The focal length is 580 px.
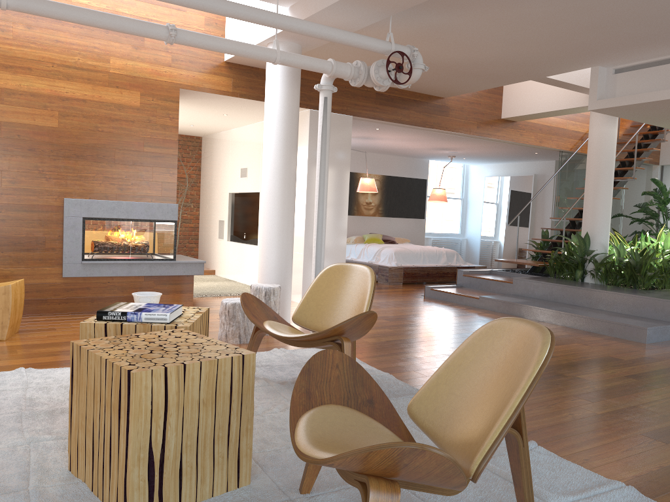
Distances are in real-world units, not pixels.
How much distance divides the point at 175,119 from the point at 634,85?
4.59 metres

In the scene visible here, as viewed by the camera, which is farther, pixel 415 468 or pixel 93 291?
pixel 93 291

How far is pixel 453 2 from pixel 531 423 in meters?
3.09

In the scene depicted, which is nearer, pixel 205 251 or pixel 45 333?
pixel 45 333

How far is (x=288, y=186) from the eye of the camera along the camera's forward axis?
5.42m

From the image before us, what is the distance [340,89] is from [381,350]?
3568mm

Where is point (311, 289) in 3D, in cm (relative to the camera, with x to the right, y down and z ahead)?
(-16, 26, 391)

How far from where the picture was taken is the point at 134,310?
2.73m

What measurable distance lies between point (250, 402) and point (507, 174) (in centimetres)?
1119

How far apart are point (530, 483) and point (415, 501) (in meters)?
0.44

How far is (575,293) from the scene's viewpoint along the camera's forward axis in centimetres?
669

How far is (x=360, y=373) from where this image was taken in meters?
2.21

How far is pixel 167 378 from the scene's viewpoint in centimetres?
196

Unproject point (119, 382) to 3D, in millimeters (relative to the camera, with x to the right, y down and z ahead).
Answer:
(-722, 439, 1943)

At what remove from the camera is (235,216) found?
863 cm

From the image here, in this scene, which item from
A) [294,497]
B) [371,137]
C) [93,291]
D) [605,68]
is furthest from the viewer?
[371,137]

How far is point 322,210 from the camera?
5.06 meters

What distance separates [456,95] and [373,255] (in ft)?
10.9

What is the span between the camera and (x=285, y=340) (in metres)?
3.47

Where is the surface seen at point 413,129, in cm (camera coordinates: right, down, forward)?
(113, -175, 831)

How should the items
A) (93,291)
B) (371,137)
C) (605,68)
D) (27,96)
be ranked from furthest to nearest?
(371,137)
(605,68)
(93,291)
(27,96)

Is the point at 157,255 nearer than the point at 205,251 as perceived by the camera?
Yes

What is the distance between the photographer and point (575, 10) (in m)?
4.43
